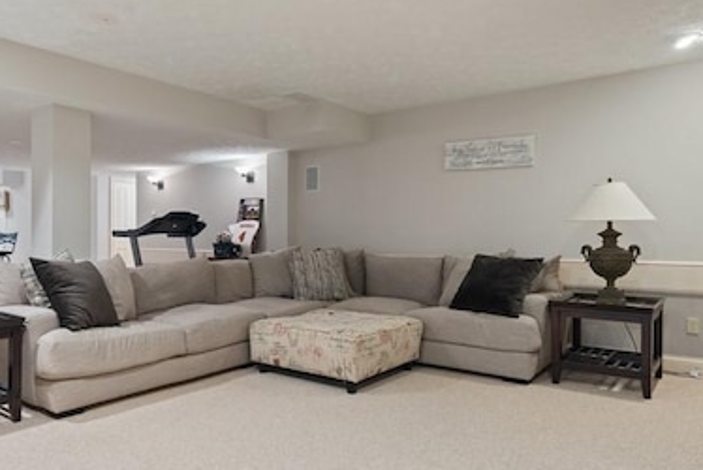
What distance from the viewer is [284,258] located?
5.62m

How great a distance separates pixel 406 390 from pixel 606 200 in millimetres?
1948

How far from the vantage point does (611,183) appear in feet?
14.7

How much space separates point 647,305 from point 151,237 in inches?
288

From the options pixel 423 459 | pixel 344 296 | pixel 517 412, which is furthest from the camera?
pixel 344 296

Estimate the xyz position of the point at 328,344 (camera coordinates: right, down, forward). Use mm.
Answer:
(-176, 741, 3866)

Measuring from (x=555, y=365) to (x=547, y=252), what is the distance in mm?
1356

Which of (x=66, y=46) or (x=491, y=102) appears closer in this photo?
(x=66, y=46)

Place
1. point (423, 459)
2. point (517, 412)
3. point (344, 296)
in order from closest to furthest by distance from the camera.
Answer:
point (423, 459) → point (517, 412) → point (344, 296)

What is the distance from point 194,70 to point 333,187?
2558 mm

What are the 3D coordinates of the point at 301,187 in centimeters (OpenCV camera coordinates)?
(-64, -58, 699)

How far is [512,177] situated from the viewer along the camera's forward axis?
18.3 feet

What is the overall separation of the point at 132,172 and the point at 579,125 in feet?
23.3

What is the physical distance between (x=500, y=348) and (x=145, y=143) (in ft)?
14.4

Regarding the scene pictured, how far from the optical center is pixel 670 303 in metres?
4.94

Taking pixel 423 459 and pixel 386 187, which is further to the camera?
pixel 386 187

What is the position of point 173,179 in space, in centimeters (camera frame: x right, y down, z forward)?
(-292, -91, 902)

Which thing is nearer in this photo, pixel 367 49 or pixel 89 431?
pixel 89 431

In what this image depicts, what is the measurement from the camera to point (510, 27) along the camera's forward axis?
381cm

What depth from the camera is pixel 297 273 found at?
5443 millimetres

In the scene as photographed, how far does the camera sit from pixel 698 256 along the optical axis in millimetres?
4807

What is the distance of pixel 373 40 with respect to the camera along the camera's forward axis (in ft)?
13.0

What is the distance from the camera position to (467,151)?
19.0 feet
